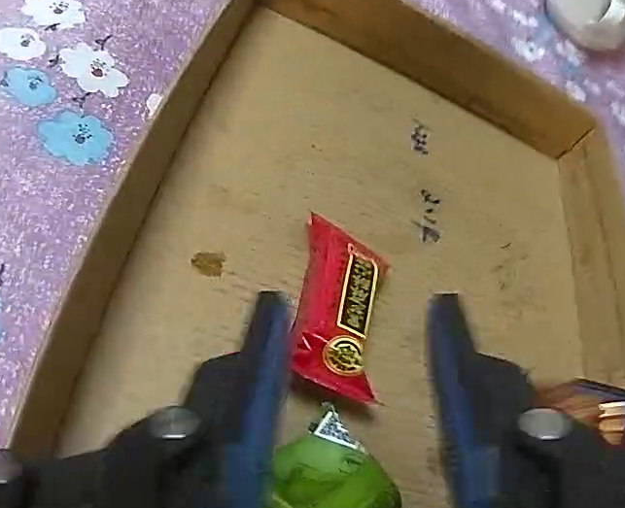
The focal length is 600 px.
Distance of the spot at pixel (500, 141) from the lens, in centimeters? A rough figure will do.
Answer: 31cm
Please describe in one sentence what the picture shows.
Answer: A robotic gripper is positioned over a shallow brown tray that holds a red wrapped packet, a green item and a partly visible brown item, with a purple floral cloth beneath the tray.
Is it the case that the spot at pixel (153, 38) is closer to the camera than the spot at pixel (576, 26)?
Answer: yes
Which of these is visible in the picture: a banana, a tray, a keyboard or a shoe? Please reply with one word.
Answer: Tray
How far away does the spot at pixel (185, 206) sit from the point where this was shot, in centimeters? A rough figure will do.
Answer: 20cm
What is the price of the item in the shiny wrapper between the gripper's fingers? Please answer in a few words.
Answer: The photo cannot tell.
